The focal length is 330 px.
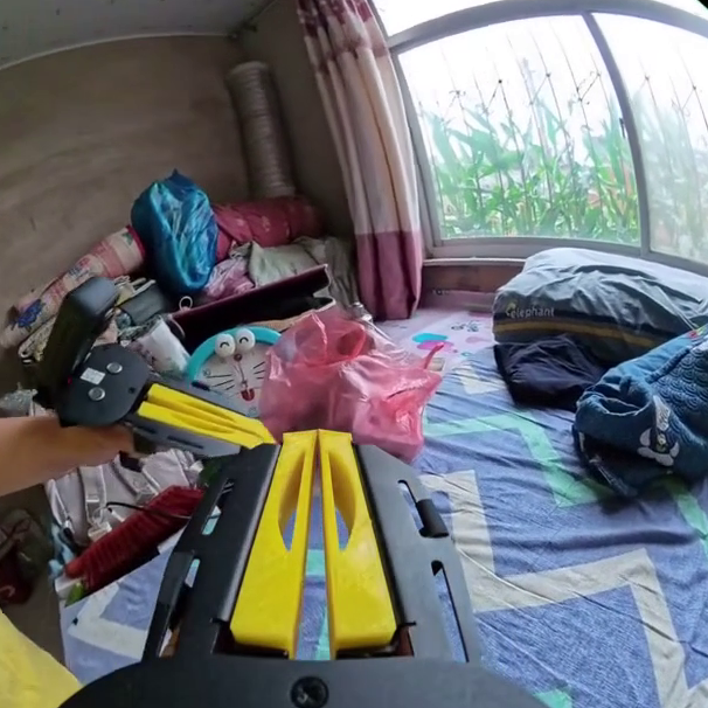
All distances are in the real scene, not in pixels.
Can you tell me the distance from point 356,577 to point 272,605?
0.020m

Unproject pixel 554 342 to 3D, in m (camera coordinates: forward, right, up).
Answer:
(0.789, 0.519, 0.054)

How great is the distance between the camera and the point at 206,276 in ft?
4.440

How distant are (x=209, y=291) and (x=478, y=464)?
1275mm

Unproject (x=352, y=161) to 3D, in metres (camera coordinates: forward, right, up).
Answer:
(1.561, 0.018, 0.972)

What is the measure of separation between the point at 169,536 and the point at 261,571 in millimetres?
561

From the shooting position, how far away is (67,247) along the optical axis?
1.246 m

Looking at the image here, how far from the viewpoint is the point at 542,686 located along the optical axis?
19.0cm

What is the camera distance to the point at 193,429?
209 millimetres

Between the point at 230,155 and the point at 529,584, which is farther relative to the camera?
the point at 230,155

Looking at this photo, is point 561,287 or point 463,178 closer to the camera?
point 561,287

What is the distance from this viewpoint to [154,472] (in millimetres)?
565

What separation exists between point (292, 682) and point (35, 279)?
193.6 cm

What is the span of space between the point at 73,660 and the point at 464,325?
5.085ft

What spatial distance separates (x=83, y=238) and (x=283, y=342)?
1429 millimetres

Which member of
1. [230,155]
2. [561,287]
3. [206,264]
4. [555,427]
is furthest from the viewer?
[230,155]

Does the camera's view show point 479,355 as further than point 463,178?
No

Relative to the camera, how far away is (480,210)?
1.785m

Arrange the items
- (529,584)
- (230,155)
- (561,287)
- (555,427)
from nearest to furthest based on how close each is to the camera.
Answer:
(529,584) < (555,427) < (561,287) < (230,155)

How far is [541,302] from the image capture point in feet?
2.911

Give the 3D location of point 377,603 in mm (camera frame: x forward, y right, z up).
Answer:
(55, 7, -51)

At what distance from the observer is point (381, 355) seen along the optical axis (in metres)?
0.661

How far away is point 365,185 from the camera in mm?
1579
